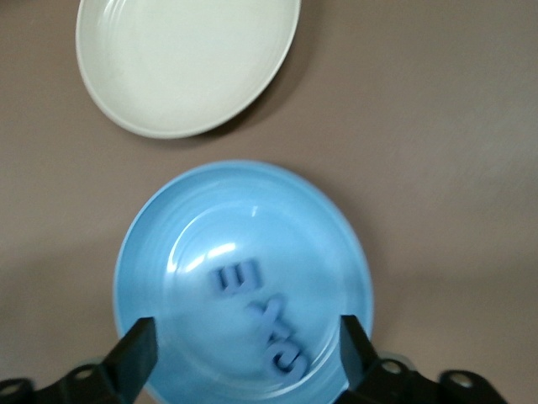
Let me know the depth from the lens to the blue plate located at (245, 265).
about 25.1 cm
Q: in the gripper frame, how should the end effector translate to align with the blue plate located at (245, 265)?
left: 0.8 cm, then up: 0.2 cm
